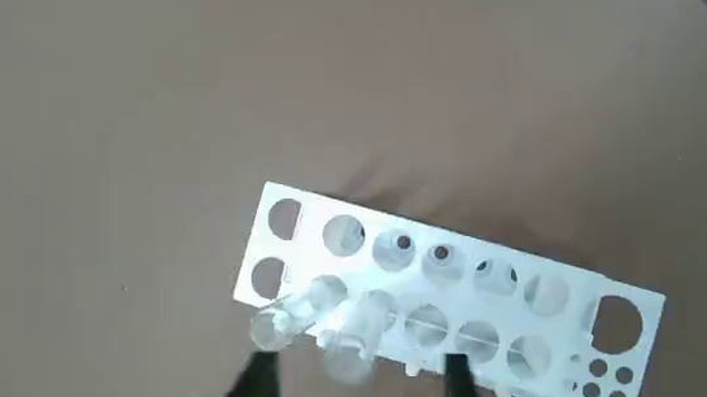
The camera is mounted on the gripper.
* **side shift to align with the rack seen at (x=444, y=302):** right 4 centimeters
* **the rack forward distance from tips along the tool axis:** 11 centimeters
